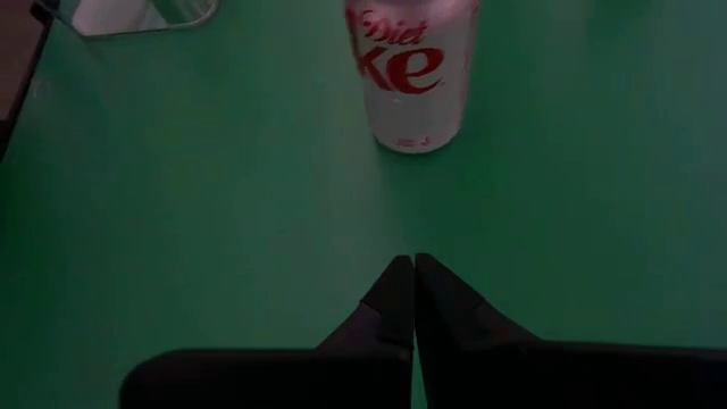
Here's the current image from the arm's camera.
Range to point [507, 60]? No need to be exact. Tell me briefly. Roughly 275 mm.
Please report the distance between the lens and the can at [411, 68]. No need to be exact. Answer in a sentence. That's 179 mm.
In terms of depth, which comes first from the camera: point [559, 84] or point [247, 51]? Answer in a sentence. Point [559, 84] sits closer.
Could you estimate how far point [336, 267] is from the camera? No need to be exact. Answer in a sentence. Point [336, 267] sits about 232 mm away.
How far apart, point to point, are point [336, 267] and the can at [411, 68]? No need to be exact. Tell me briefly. Estimated: 124 mm.
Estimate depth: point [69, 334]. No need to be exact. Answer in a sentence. It's about 239 mm away.
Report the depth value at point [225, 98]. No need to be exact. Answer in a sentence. It's roughly 299 mm from the lens.
